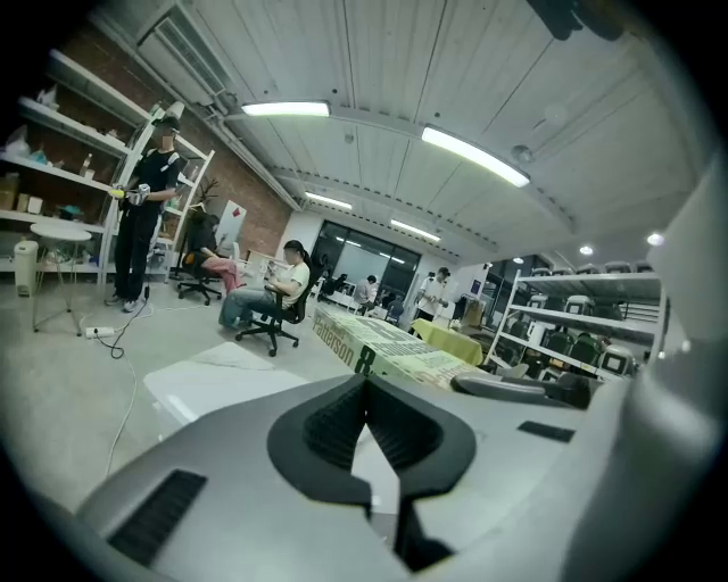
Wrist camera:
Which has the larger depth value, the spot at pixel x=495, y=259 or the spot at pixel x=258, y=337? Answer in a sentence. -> The farther one is the spot at pixel x=495, y=259.
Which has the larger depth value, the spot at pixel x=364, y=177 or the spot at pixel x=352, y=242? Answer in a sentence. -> The farther one is the spot at pixel x=352, y=242.
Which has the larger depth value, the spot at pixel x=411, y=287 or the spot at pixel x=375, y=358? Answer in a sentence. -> The farther one is the spot at pixel x=411, y=287.
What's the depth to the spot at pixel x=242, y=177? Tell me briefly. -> Looks like 2.90 metres.
